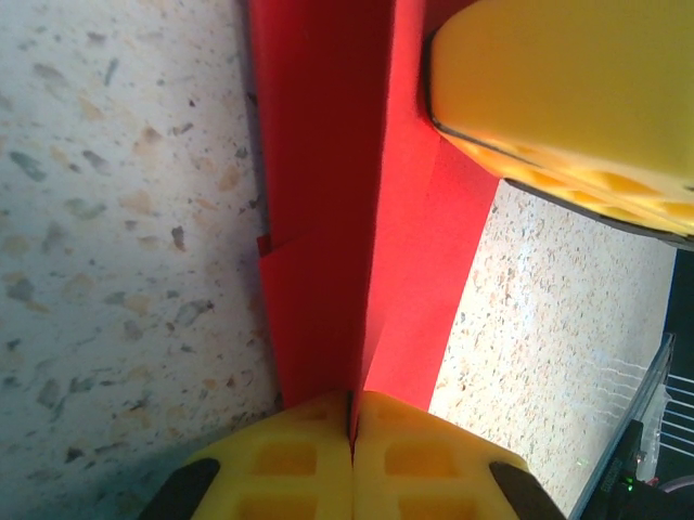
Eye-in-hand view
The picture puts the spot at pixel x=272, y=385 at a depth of 8 cm.
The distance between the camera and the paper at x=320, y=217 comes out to 7 cm.
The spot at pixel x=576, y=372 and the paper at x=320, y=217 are 23 cm apart.
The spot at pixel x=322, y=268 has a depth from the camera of 7 cm.
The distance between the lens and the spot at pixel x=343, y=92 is 7 cm.
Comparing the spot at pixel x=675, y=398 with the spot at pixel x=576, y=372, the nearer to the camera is the spot at pixel x=576, y=372.
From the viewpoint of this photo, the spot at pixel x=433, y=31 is 7 cm away.
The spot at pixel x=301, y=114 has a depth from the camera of 7 cm.
